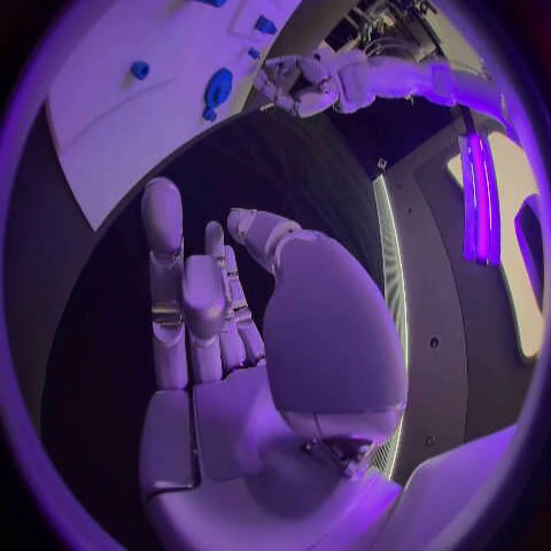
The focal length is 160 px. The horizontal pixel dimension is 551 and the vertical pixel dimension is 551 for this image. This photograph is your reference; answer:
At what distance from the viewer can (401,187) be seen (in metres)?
1.86

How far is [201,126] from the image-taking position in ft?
0.73

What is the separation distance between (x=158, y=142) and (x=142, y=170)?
3.8cm

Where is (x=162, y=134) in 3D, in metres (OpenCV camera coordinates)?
(-0.151, -0.154, 0.148)

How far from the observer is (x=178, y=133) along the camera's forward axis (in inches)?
7.05

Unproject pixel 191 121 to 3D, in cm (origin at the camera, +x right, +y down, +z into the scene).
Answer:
(-13.3, -20.2, 18.5)

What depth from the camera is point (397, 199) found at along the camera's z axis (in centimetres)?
191.6

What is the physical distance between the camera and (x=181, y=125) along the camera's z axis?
0.17 m

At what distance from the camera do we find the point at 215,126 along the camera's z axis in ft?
0.87

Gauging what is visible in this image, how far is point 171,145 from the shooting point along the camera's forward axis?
0.18 metres

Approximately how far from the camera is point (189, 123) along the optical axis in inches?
7.37

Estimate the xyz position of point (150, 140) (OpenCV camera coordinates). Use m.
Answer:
(-0.156, -0.139, 0.134)

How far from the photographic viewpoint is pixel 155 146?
5.87 inches
